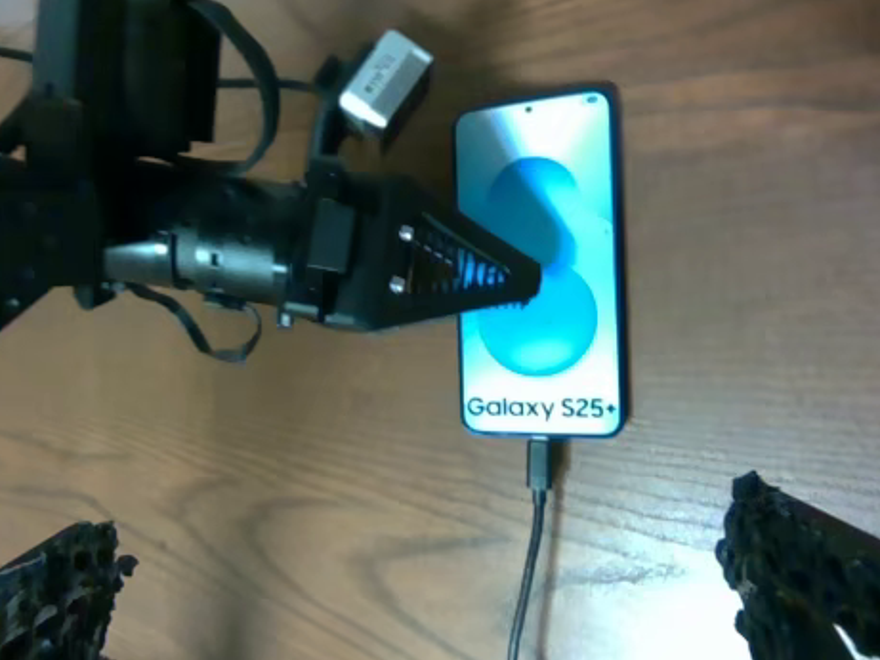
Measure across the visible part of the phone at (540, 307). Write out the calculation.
Actual size ≈ 16.2 cm
Edge pixels: (536, 97), (543, 433)
Size in the image = √((543 − 536)² + (433 − 97)²) = 336 px
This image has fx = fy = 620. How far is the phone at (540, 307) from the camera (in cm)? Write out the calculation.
Distance = focal length × actual size / size in the image = 620 × 16.2 / 336 = 29.9 cm
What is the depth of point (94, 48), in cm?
23.4
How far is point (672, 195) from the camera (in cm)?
26.9
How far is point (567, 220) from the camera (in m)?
0.288
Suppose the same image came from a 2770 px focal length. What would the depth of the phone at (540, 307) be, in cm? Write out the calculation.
Distance = focal length × actual size / size in the image = 2770 × 16.2 / 336 = 133.6 cm
